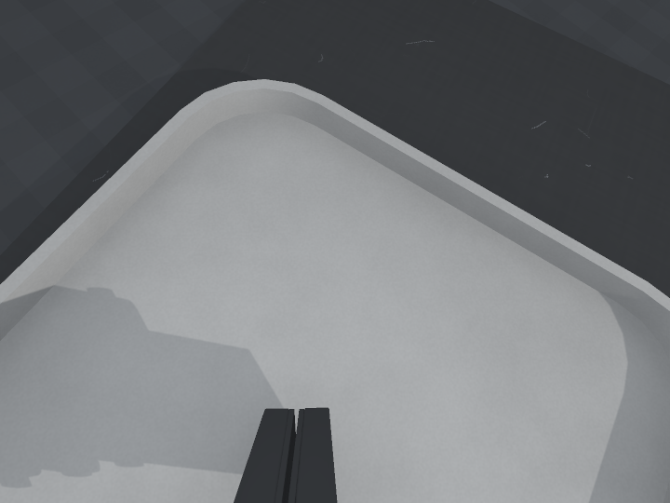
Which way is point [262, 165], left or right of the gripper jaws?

Left

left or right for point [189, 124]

Left

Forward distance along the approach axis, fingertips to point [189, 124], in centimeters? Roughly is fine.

5 cm

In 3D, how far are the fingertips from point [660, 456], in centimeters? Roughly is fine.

10 cm

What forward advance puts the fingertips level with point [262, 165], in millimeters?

57 mm

